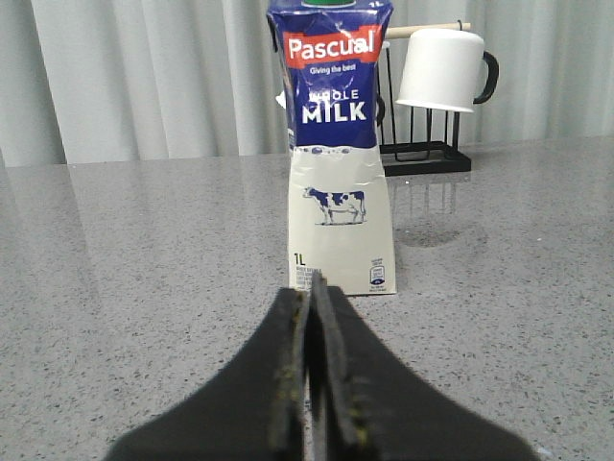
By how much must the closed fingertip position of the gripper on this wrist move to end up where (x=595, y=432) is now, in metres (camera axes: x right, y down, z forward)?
(0.128, 0.065, 0.096)

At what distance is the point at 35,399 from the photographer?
0.253 meters

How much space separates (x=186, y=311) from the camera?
12.88 inches

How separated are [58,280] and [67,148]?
469 millimetres

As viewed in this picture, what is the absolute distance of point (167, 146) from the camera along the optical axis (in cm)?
78.2

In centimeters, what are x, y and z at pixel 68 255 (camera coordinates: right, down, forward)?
(-21.7, 4.0, 43.3)

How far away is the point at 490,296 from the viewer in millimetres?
325

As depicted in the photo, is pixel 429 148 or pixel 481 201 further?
pixel 429 148

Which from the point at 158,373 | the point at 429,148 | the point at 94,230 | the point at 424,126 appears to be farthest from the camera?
the point at 424,126

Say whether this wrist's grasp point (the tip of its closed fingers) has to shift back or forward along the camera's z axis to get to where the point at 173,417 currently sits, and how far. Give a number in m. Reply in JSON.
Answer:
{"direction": "back", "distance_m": 0.055}

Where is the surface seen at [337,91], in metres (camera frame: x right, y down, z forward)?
(0.017, -0.069, 0.272)

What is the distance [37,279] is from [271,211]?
226 millimetres

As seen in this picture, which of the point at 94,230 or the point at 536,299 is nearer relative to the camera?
the point at 536,299

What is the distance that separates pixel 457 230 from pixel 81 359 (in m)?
0.319

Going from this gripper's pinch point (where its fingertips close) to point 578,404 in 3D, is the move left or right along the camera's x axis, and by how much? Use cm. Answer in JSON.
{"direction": "right", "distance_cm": 13.0}

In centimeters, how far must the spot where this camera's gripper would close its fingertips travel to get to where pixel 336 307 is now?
2.1

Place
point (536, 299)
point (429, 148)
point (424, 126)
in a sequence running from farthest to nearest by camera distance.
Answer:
point (424, 126) → point (429, 148) → point (536, 299)

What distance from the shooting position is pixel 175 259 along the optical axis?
0.410 metres

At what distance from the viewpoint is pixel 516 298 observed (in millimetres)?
321

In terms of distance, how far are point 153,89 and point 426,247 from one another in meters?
0.539

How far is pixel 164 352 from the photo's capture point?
285 millimetres

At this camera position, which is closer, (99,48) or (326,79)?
(326,79)

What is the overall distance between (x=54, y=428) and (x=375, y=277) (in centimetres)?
20.3

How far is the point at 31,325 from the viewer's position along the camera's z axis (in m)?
0.324

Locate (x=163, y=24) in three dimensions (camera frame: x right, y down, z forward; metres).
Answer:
(-0.215, -0.279, 0.712)

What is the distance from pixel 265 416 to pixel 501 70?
0.779 metres

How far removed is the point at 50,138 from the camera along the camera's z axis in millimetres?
787
